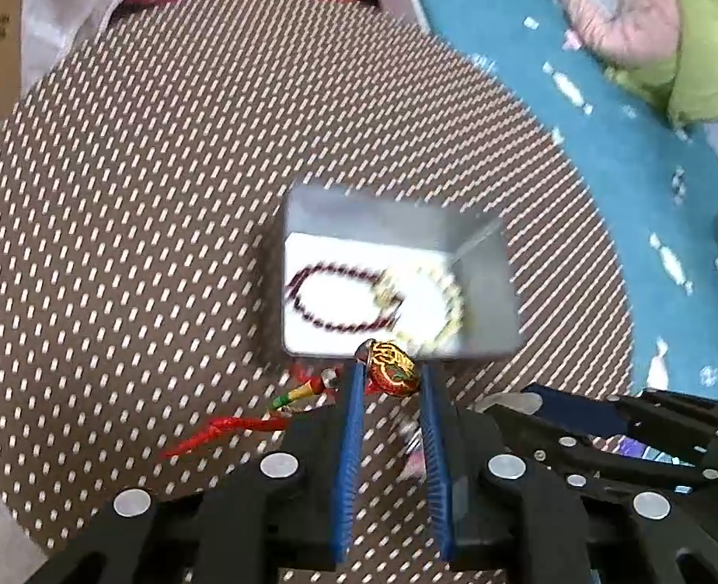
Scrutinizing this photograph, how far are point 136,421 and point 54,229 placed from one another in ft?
0.432

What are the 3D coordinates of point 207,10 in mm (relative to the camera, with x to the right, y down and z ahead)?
(-141, -249, 360)

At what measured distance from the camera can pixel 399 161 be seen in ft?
1.233

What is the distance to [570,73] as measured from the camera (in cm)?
106.6

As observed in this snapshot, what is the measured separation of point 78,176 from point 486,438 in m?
0.301

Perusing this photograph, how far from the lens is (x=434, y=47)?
44.9 centimetres

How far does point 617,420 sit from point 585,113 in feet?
3.456

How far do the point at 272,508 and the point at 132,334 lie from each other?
22.3cm

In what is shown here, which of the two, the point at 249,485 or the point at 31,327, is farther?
the point at 31,327

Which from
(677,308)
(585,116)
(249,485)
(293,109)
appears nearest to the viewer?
(249,485)

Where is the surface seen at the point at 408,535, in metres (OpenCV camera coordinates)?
(0.029, 0.156, 0.276)

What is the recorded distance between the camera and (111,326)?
25.7 centimetres

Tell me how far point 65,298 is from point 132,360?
57 mm

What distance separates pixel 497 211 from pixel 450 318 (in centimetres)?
11.9

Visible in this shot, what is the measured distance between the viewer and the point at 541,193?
16.81 inches

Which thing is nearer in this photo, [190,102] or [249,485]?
[249,485]

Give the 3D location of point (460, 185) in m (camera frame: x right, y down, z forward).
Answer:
(0.086, -0.090, 0.390)

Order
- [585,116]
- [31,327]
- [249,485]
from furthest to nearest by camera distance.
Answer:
1. [585,116]
2. [31,327]
3. [249,485]

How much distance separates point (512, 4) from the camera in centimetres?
109.1

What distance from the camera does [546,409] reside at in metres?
0.224

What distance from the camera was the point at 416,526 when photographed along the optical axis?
11.02 inches

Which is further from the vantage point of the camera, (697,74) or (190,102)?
(697,74)

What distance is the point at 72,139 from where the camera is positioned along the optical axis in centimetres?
28.0
